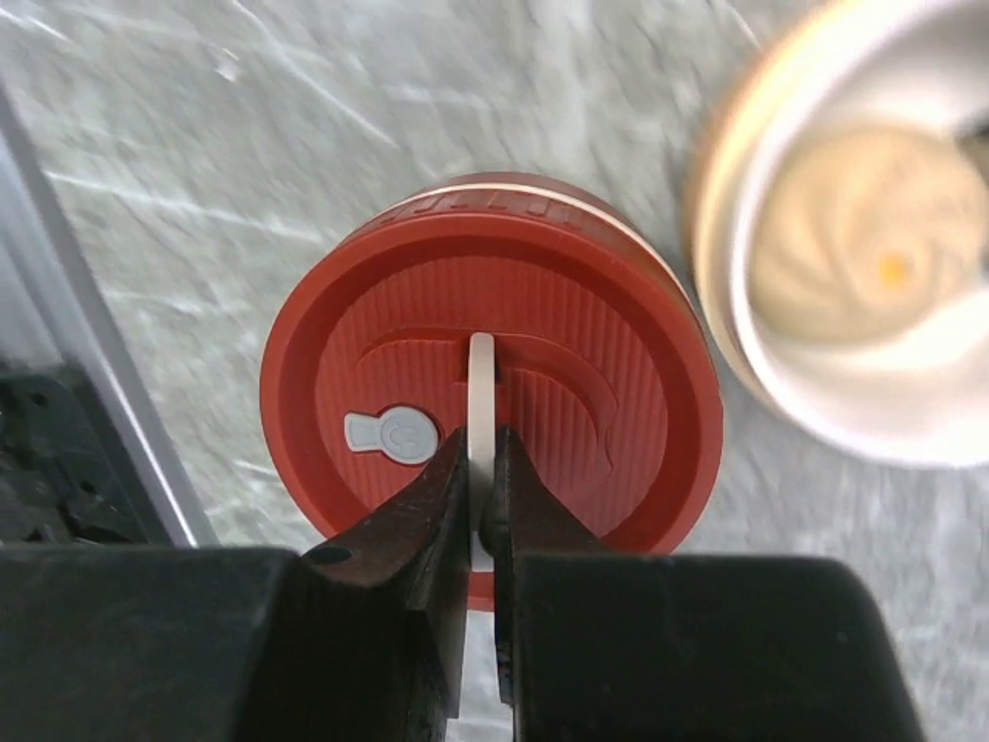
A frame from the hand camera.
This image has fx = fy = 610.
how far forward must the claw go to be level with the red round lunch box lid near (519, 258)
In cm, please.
2.3
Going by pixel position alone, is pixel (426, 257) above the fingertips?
yes
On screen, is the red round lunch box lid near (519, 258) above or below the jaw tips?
above
